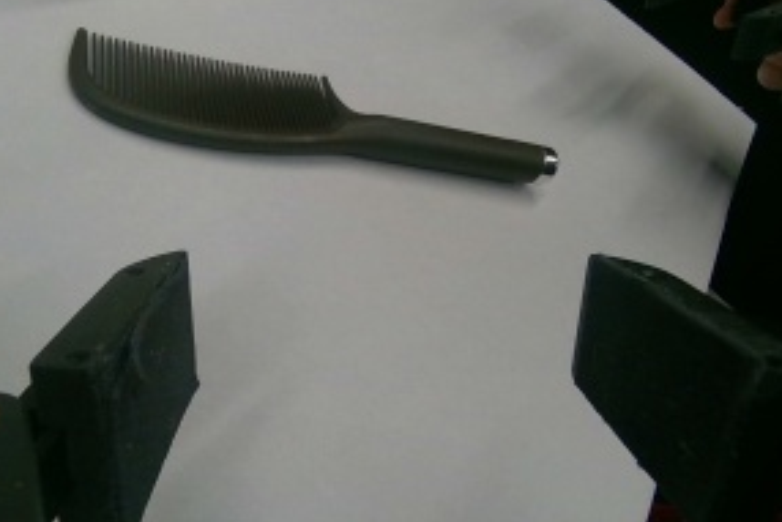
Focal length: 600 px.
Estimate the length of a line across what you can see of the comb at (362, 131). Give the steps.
Real size ~ 21.6 cm
Edges: (69, 74), (555, 169)
Apparent size = sqrt((555 - 69)**2 + (169 - 74)**2) = 495 px
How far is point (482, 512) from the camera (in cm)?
18.7
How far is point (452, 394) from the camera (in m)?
0.21
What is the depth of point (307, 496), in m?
0.17
